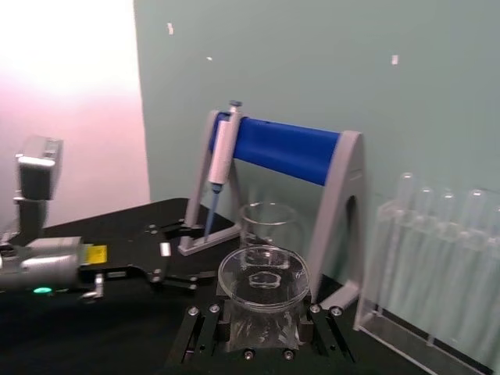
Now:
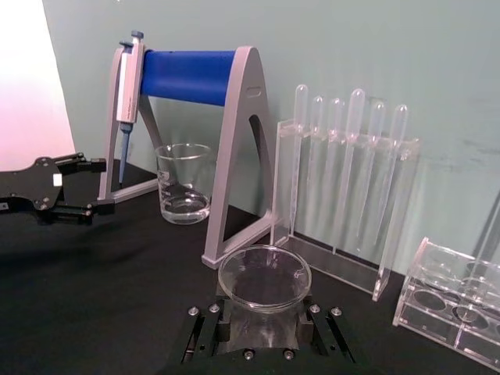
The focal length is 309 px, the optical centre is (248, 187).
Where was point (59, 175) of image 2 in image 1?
[166, 244]
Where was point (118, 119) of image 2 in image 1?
[210, 180]
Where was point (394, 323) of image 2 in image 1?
out of view
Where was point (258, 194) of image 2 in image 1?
[339, 260]
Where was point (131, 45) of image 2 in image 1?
[229, 114]
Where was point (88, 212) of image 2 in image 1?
[193, 286]
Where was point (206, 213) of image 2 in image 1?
hidden
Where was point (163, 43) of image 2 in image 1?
[251, 103]
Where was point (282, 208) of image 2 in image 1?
[371, 283]
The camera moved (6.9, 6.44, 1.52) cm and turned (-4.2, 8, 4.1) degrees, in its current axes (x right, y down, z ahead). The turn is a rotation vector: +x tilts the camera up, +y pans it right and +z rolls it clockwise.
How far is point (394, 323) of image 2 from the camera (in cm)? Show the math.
In image 1: out of view, so can't triangulate
Depth ≈ 32.1 cm
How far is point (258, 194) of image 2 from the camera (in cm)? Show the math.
In image 1: (339, 260)
Lens distortion: small
Corrected for the turn = (339, 260) rotated by (4.2, -8, -4.1) degrees = (297, 230)
Disparity in x = 297 - 258 = 39 px
Pixels from centre = 297 - 248 = 49 px
Depth = (focal length × move right - pixels from centre × move ahead) / disparity = (309 × 6.9 - 49 × 1.52) / 39 = (2132.1 - 74.48) / 39 = 2057.62 / 39 = 52.8 cm
